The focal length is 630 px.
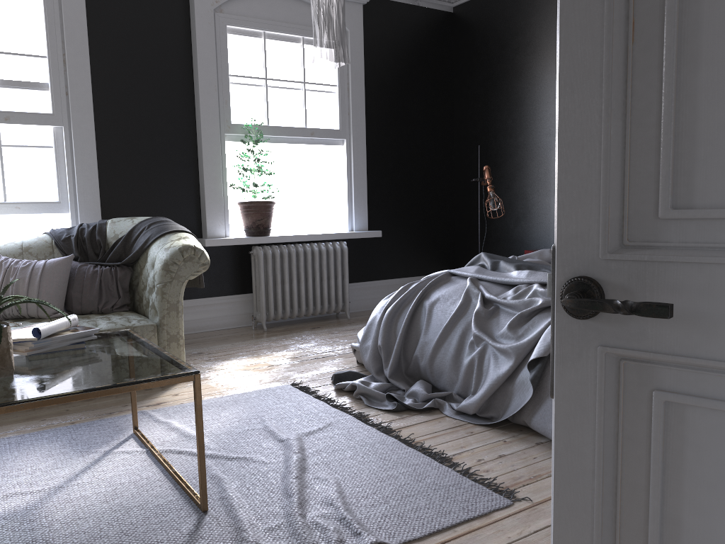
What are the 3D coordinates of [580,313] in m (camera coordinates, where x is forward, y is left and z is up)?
(1.12, -0.39, -0.05)

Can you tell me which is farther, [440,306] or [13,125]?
[13,125]

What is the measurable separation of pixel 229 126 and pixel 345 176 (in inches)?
54.7

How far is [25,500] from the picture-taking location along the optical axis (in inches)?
101

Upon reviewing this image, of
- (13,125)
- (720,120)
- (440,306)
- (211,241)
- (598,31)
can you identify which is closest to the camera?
(720,120)

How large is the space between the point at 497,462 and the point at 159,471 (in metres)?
1.53

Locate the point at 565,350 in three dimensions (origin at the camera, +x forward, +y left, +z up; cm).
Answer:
(117, -38, -12)

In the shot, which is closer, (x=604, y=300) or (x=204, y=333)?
(x=604, y=300)

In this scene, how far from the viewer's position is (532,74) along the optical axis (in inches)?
260

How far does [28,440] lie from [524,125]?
555cm

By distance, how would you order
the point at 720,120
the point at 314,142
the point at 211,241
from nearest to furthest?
the point at 720,120 < the point at 211,241 < the point at 314,142

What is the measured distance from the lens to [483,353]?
348 cm

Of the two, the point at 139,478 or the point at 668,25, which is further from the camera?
the point at 139,478

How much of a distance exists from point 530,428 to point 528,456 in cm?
38

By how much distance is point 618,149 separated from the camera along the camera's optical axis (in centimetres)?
108

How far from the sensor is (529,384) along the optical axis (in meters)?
3.14

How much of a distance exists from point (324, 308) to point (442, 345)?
9.31ft

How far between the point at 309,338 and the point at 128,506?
3.24m

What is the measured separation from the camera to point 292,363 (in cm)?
481

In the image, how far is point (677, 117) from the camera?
102 cm

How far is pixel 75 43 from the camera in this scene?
5.20 metres

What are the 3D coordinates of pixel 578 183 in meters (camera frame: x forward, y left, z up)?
(1.12, -0.39, 0.18)

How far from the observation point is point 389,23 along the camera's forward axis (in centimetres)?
705
